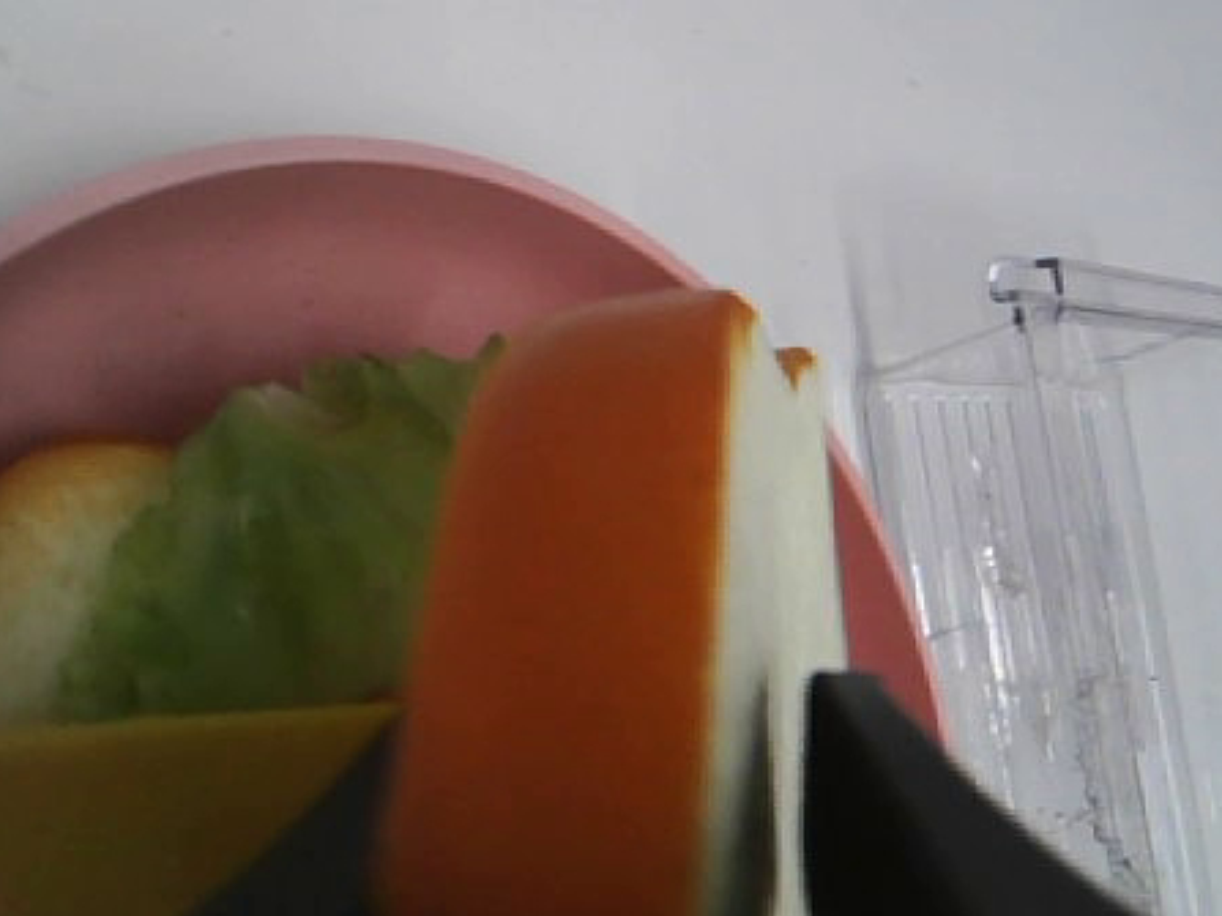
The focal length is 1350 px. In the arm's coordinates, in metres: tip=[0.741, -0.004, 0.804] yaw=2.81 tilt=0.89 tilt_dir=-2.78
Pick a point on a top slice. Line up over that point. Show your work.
Top slice: pixel (564, 728)
Where the gripper would land: (199, 723)
Error right in the picture ~ -0.032 m (measured parallel to the ground, though from here the point appears right of the landing spot)
Error up in the picture ~ 0.007 m
Picture right, in the arm's axes = (cos(yaw), sin(yaw)) = (cos(2.81), sin(2.81)) = (-0.946, 0.326)
Picture up, in the arm's axes = (-sin(yaw), cos(yaw)) = (-0.326, -0.946)
Move = error right * picture right + error up * picture up = -0.032 * (-0.946, 0.326) + 0.007 * (-0.326, -0.946) = (0.028, -0.017) m
Target = tip + move = (0.741, -0.004) + (0.028, -0.017) = (0.769, -0.021) m
Distance to move = sqrt(0.028**2 + (-0.017)**2) = 0.033 m
Lined up before the move (within 0.02 m)? 0.033 >= 0.02, so no
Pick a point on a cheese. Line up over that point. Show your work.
Cheese: pixel (45, 892)
Where the gripper would land: (199, 723)
Error right in the picture ~ -0.035 m
Error up in the picture ~ -0.011 m
Picture right, in the arm's axes = (cos(yaw), sin(yaw)) = (cos(2.81), sin(2.81)) = (-0.946, 0.326)
Picture up, in the arm's axes = (-sin(yaw), cos(yaw)) = (-0.326, -0.946)
Move = error right * picture right + error up * picture up = -0.035 * (-0.946, 0.326) + (-0.011) * (-0.326, -0.946) = (0.037, -0.001) m
Target = tip + move = (0.741, -0.004) + (0.037, -0.001) = (0.778, -0.005) m
Distance to move = sqrt(0.037**2 + (-0.001)**2) = 0.037 m
Lined up before the move (within 0.02 m)? 0.037 >= 0.02, so no
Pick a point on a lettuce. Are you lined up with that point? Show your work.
Lettuce: pixel (291, 534)
Where the gripper would land: (199, 723)
Error right in the picture ~ -0.009 m (measured parallel to the ground, though from here the point appears right of the landing spot)
Error up in the picture ~ 0.022 m
Picture right, in the arm's axes = (cos(yaw), sin(yaw)) = (cos(2.81), sin(2.81)) = (-0.946, 0.326)
Picture up, in the arm's axes = (-sin(yaw), cos(yaw)) = (-0.326, -0.946)
Move = error right * picture right + error up * picture up = -0.009 * (-0.946, 0.326) + 0.022 * (-0.326, -0.946) = (0.001, -0.024) m
Target = tip + move = (0.741, -0.004) + (0.001, -0.024) = (0.742, -0.028) m
Distance to move = sqrt(0.001**2 + (-0.024)**2) = 0.024 m
Lined up (within 0.02 m)? 0.024 >= 0.02, so no
